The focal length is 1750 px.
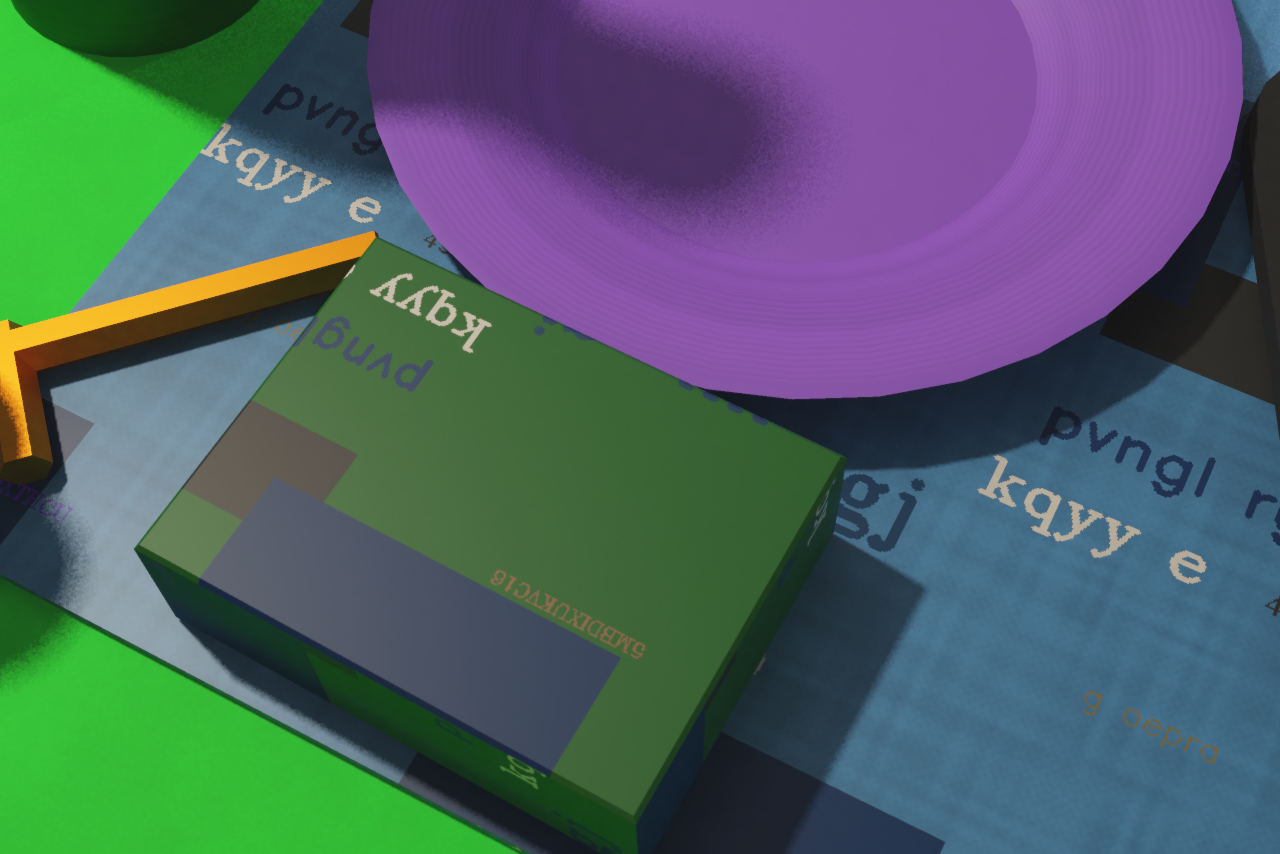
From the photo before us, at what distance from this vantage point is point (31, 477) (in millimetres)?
306

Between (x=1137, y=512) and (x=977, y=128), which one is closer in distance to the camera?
(x=1137, y=512)

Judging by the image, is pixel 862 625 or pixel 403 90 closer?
pixel 862 625

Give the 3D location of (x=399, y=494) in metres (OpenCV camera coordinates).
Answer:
(-0.037, 0.011, 0.273)

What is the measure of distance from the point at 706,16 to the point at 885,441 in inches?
3.96

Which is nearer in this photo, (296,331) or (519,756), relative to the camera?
(519,756)

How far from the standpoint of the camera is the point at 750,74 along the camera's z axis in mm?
344

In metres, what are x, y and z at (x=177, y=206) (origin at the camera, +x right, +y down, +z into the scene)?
(-0.089, -0.042, 0.336)

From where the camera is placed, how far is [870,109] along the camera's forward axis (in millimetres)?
339

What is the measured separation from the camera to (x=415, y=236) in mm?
332

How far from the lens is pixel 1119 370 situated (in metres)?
0.31

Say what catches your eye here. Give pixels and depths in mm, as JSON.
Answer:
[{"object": "hex key", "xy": [143, 328], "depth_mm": 315}]

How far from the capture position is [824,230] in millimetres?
325

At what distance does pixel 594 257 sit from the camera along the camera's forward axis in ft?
1.03

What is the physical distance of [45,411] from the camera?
31.4 centimetres

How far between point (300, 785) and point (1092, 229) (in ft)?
0.55

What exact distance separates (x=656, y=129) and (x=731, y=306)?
0.05 metres
